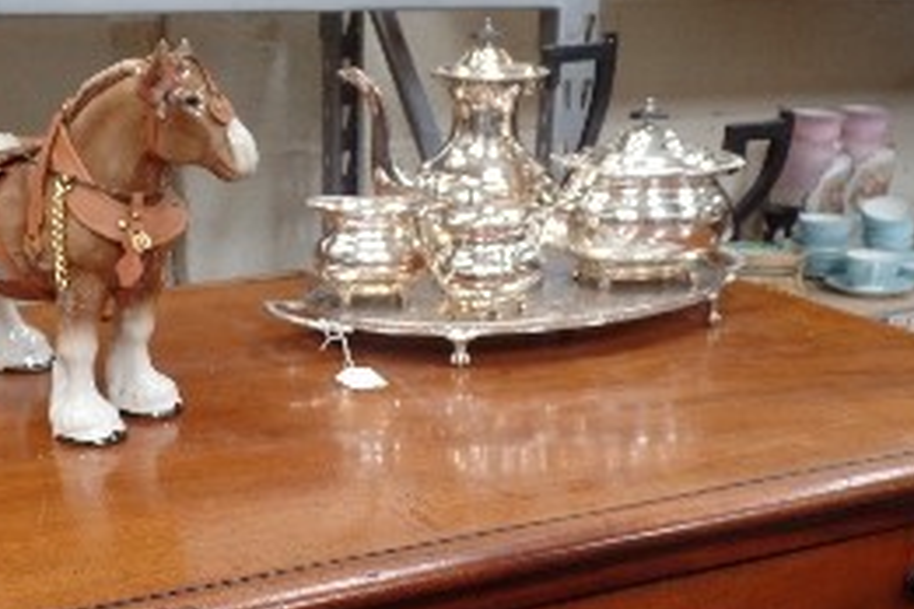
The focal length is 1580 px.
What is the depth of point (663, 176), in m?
1.420
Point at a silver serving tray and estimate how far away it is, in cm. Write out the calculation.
Pixel: (523, 323)
Edges: (281, 320), (733, 278)
Size in pixels = sqrt((733 - 281)**2 + (320 - 278)**2) = 454 px
True size ~ 39.7 cm
Distance from the camera = focal length * true size / size in pixels = 1580 * 39.7 / 454 = 138.2 cm
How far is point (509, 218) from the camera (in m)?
1.372
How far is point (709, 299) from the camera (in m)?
1.458
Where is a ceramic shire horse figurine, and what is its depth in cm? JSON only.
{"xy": [64, 236], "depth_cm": 112.1}
